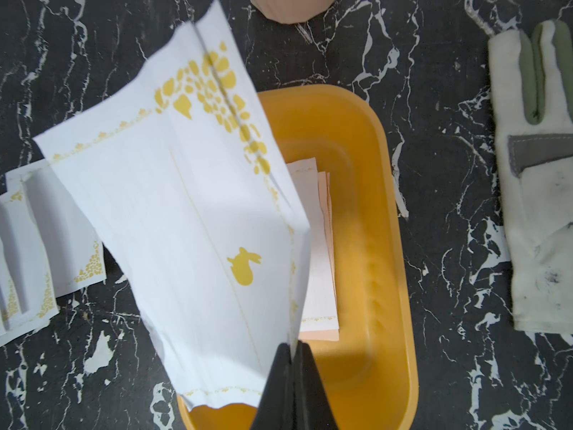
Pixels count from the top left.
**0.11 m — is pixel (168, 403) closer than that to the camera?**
nope

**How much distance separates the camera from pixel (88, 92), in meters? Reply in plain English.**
0.285 m or so.

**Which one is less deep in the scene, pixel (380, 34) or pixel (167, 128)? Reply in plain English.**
Pixel (167, 128) sits closer.

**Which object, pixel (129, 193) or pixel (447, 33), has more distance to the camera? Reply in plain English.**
pixel (447, 33)

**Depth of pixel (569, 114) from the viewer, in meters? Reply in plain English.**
About 0.203 m from the camera.

